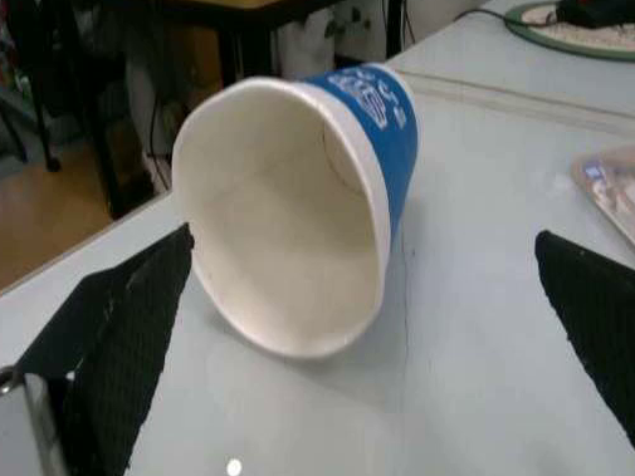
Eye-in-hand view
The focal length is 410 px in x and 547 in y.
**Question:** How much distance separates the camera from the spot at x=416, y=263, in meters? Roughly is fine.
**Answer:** about 0.20 m

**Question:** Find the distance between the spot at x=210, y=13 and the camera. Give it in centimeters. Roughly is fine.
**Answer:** about 91 cm

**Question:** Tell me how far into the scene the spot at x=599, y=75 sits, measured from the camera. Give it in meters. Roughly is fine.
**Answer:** about 0.36 m

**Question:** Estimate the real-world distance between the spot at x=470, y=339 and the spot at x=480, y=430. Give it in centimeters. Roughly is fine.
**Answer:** about 3 cm

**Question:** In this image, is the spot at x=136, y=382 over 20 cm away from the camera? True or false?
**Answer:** false

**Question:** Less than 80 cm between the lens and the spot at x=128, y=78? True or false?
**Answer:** false

